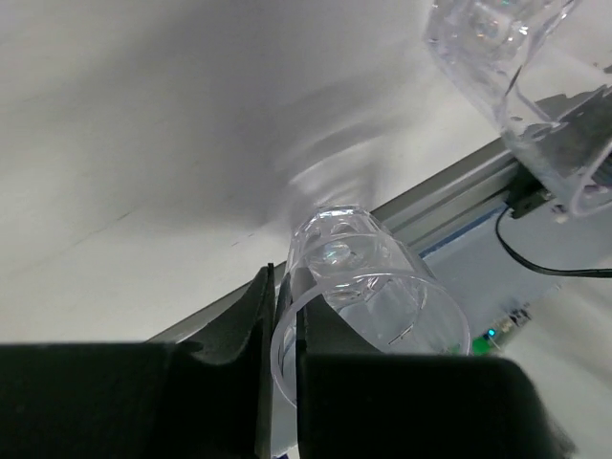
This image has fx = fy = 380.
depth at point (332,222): 17 centimeters.
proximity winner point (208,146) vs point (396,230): Point (208,146).
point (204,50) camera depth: 10 centimeters.
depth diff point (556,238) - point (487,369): 38 centimeters.
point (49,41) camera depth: 8 centimeters.
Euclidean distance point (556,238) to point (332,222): 36 centimeters.
